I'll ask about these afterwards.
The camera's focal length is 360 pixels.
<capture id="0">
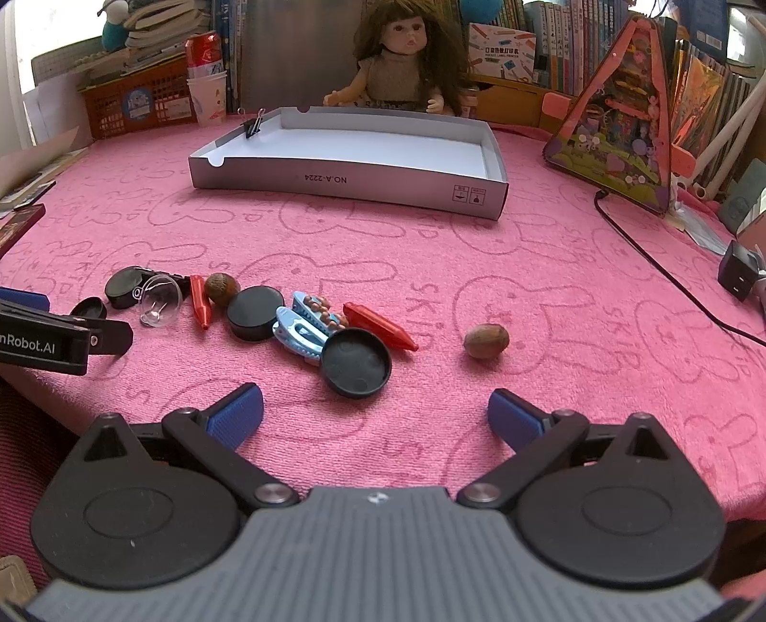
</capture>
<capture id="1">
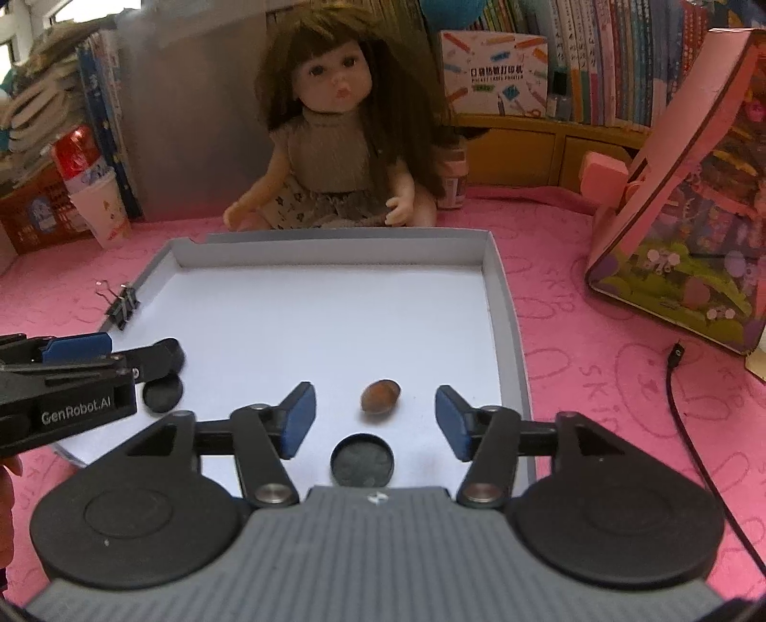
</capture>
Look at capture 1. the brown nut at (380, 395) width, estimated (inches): 1
